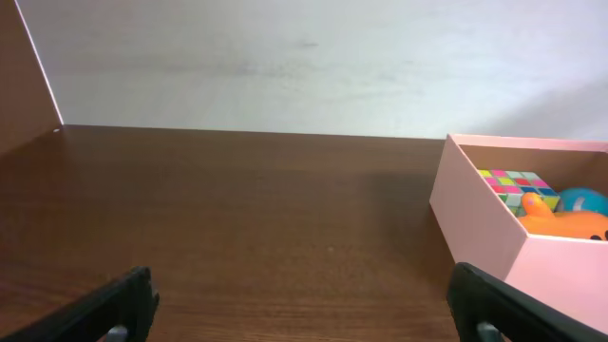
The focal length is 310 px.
[request] gripper to the orange toy: go left or go right?
[reply] right
[request] How much approach distance remains between the fingertips and the cube at x=511, y=183?
[reply] 25 centimetres
[request] For alignment with the cube at x=511, y=183, what lateral step should the arm take?
[reply] right: 24 centimetres
